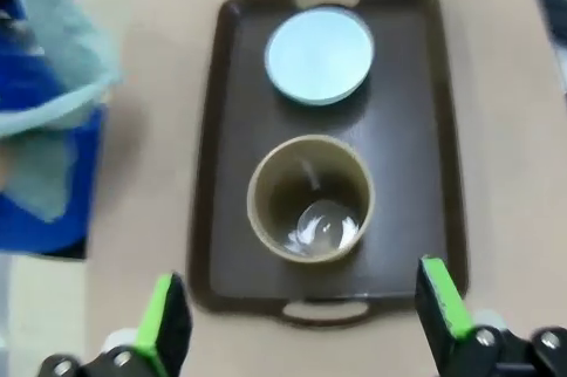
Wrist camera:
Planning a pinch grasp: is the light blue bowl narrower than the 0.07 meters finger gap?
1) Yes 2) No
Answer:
2) No
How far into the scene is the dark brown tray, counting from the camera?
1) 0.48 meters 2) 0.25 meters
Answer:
1) 0.48 meters
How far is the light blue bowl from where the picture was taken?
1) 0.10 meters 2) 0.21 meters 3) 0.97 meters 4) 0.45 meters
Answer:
4) 0.45 meters
